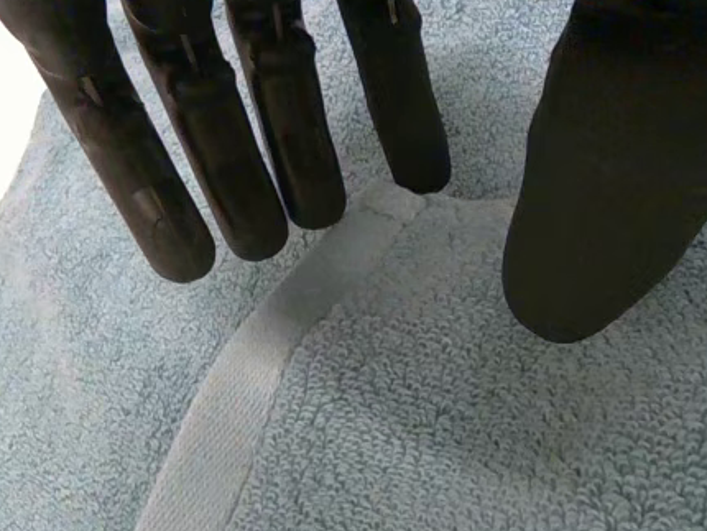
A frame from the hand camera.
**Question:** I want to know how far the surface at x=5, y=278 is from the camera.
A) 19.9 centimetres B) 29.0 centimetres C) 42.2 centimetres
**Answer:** B)

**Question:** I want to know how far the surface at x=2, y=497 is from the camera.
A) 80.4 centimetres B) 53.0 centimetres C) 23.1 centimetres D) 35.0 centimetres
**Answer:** C)

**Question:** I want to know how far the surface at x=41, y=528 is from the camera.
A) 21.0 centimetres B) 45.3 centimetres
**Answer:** A)

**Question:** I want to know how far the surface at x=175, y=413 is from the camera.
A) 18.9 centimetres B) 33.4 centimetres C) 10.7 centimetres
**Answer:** A)

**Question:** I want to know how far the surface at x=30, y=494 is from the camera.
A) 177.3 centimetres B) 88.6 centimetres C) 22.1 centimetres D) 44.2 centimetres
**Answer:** C)

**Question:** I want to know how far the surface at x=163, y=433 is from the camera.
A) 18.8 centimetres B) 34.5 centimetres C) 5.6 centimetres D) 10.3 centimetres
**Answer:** A)

